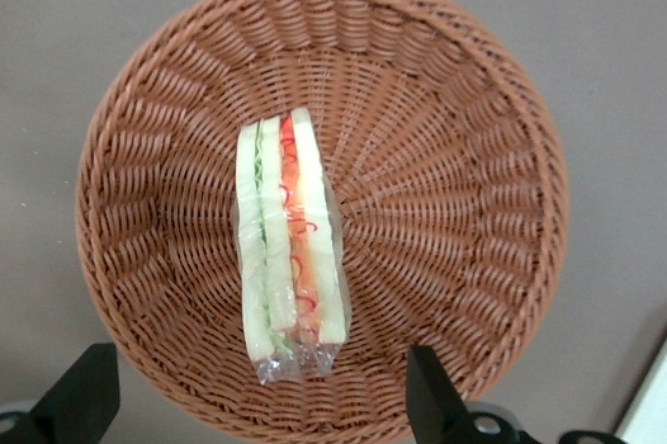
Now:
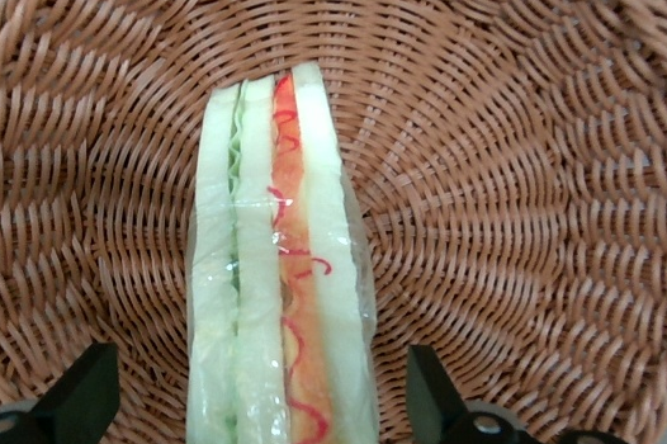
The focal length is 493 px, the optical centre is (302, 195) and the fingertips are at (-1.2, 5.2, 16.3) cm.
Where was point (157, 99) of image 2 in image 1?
[205, 133]
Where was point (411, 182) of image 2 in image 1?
[371, 179]
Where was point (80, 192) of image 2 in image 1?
[155, 196]
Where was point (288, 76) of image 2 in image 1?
[288, 116]
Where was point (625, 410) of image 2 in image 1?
[512, 318]
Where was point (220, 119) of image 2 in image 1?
[247, 145]
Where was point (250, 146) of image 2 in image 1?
[267, 161]
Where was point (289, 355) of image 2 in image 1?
[295, 273]
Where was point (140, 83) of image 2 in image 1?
[193, 123]
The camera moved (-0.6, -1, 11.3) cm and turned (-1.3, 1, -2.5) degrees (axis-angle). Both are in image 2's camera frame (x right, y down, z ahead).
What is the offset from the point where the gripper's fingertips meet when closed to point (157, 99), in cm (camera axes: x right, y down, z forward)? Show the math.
Match in image 1: (205, 133)
Lens distortion: small
Corrected for the turn = (205, 133) rotated by (1.3, -1, 2.5) degrees = (199, 117)
Disparity in x = 199 - 157 = 42 px
Pixels from centre = 199 - 302 = -103 px
Depth = (focal length * move right - pixels from centre * move ahead) / disparity = (493 * (-0.6) - (-103) * 11.3) / 42 = (-295.8 - (-1163.9)) / 42 = 868.1 / 42 = 20.7 cm
Right of the camera = (x - centre x) * depth / focal length = (157 - 302) * 20.7 / 493 = -6.1 cm
Down from the camera = (y - centre y) * depth / focal length = (99 - 195) * 20.7 / 493 = -4.0 cm
Offset = (right, down, depth) - fingertips = (-6.1, -4.0, 20.7) - (-1.2, 5.2, 16.3) = (-4.9, -9.2, 4.4) cm
Between the fingers? no
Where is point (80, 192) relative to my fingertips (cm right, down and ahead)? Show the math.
Match in image 1: (155, 196)
Lens distortion: small
Corrected for the turn = (155, 196) rotated by (1.3, -1, 2.5) degrees = (146, 178)
Disparity in x = 146 - 80 = 66 px
Pixels from centre = 146 - 302 = -156 px
Depth = (focal length * move right - pixels from centre * move ahead) / disparity = (493 * (-0.6) - (-156) * 11.3) / 66 = (-295.8 - (-1762.8)) / 66 = 1467 / 66 = 22.2 cm
Right of the camera = (x - centre x) * depth / focal length = (80 - 302) * 22.2 / 493 = -10.0 cm
Down from the camera = (y - centre y) * depth / focal length = (192 - 195) * 22.2 / 493 = -0.1 cm
Offset = (right, down, depth) - fingertips = (-10.0, -0.1, 22.2) - (-1.2, 5.2, 16.3) = (-8.8, -5.3, 5.9) cm
Between the fingers? no
